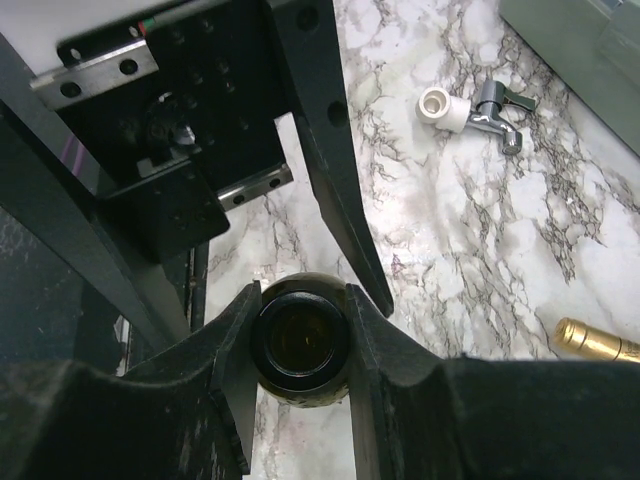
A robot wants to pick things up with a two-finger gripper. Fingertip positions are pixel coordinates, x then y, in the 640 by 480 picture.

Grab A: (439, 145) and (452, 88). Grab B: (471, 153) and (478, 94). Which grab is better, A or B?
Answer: A

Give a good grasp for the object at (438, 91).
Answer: [[427, 139], [454, 92]]

